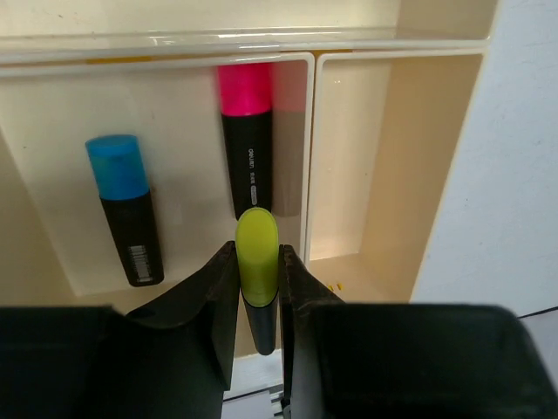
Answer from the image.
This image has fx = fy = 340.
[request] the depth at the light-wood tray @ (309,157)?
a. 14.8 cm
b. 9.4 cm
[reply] a
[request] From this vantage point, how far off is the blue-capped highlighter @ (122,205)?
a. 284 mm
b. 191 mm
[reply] b
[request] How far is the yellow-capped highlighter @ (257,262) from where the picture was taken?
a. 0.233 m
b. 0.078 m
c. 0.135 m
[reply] c
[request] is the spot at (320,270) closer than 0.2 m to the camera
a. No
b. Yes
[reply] a
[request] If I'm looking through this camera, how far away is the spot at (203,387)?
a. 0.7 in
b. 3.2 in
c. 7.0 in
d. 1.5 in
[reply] b
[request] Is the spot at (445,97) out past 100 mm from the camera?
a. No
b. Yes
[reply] b
